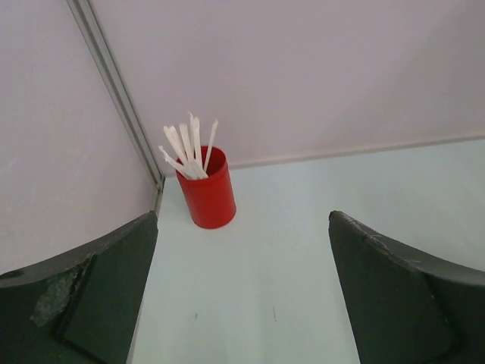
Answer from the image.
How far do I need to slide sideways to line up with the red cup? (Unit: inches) Approximately 2.6 inches to the left.
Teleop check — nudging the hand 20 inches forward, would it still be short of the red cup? No
